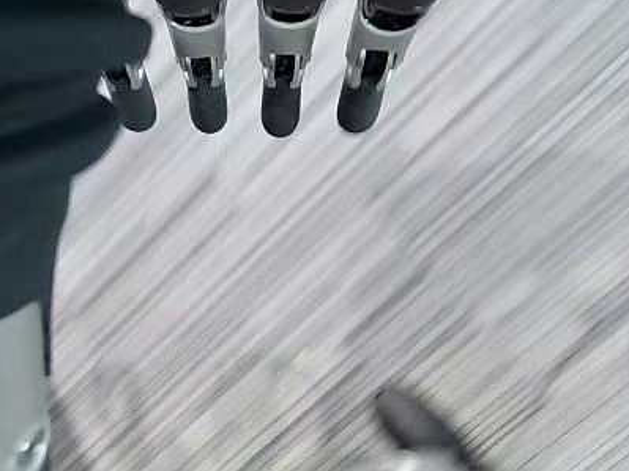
lens-to-surface at (333, 278) distance	67.0 centimetres
lens-to-surface at (476, 459) distance	57.5 centimetres
lens-to-surface at (144, 402) distance	68.8 centimetres
lens-to-surface at (416, 411) distance	59.8 centimetres
lens-to-surface at (514, 396) distance	58.4 centimetres
lens-to-surface at (467, 348) distance	60.6 centimetres
range the surface at (514, 396) to the surface at (416, 411)	10.5 centimetres
